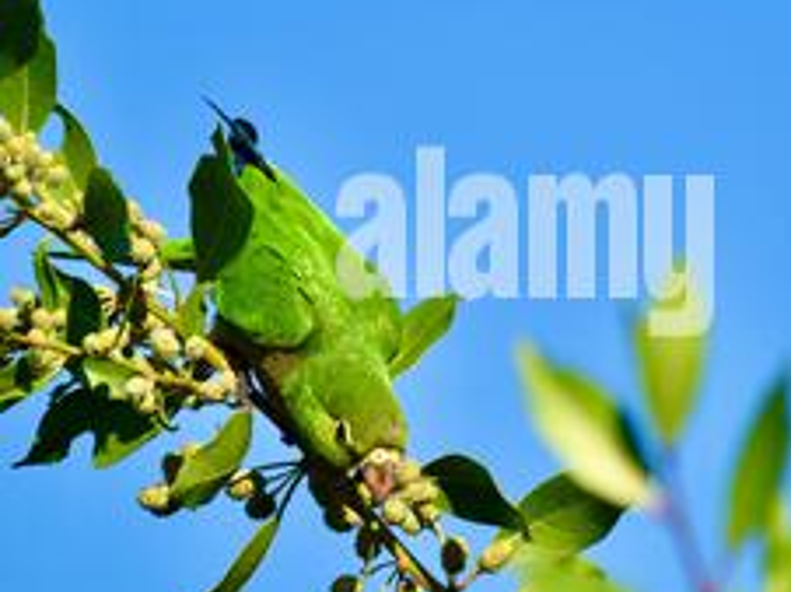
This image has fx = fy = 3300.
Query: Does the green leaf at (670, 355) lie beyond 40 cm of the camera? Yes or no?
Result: Yes.
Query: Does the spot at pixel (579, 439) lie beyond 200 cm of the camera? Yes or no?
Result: No.
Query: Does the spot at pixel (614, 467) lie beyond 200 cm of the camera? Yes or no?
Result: No.
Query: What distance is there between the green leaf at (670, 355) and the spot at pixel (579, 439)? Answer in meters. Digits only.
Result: 0.039
